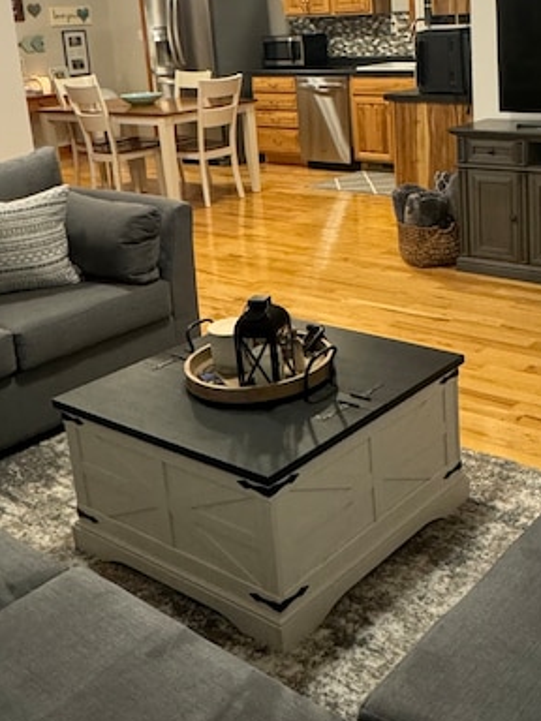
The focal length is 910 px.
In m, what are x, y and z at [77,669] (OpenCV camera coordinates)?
(-0.28, 0.46, 1.50)

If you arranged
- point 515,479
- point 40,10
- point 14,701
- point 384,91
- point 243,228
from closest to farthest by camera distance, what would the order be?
point 14,701, point 515,479, point 243,228, point 384,91, point 40,10

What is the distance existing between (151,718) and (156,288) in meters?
2.23

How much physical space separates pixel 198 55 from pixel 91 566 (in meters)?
7.11

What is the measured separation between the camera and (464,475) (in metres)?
2.57

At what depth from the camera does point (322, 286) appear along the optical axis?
477 cm

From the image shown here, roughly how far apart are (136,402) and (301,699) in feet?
3.56

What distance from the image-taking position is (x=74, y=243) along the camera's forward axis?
353cm

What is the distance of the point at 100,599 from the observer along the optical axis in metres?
1.66

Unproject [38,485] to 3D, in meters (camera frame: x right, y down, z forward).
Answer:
(-0.70, 0.37, 3.00)

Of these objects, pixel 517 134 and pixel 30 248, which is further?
pixel 517 134

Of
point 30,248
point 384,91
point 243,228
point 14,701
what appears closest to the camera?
point 14,701

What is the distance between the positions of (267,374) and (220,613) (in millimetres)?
563

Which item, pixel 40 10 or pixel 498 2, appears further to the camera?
pixel 40 10

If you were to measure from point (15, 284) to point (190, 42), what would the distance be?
6039 mm

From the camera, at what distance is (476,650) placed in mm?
1434

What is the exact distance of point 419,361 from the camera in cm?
239

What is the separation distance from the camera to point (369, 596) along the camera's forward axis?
2.28 m

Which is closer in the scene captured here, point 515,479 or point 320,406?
point 320,406

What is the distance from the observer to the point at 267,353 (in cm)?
228

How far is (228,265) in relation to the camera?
5.28 m

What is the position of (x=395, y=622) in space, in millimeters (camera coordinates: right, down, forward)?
(297, 599, 2181)

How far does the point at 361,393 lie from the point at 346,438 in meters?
0.18
